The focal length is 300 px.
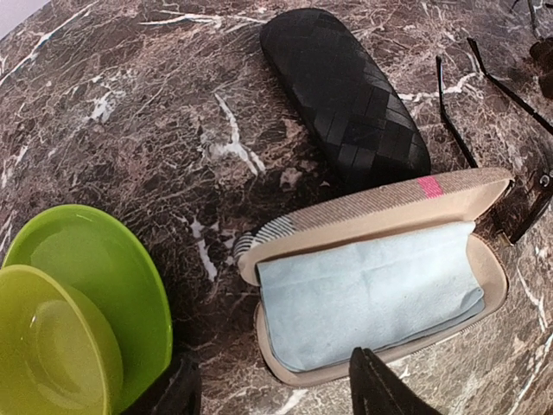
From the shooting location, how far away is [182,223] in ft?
0.597

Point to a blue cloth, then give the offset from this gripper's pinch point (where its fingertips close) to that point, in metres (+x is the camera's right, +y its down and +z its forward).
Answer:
(371, 294), offset (0.056, -0.005, 0.066)

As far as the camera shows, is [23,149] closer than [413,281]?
No

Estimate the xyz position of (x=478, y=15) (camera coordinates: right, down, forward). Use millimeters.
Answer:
(240, -222, 230)

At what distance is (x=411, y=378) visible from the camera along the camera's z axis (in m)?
0.158

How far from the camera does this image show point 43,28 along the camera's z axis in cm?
23.2

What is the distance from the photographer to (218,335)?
0.167m

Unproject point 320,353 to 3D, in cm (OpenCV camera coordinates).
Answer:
(2.8, 7.7, 14.4)

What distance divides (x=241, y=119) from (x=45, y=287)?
0.557 ft

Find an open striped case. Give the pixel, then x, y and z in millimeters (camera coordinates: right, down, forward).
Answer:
[380, 203], at (45, -2, 114)

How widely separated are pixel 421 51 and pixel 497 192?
15.5 centimetres

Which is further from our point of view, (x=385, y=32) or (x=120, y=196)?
(x=385, y=32)

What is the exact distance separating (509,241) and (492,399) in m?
0.125

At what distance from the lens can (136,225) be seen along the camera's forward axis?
18.2cm

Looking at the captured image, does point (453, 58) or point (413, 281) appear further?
point (453, 58)

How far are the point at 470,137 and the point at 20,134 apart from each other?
0.391 m

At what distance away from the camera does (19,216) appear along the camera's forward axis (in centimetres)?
18.4

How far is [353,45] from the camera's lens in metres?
0.168

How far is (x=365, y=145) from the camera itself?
0.156 meters
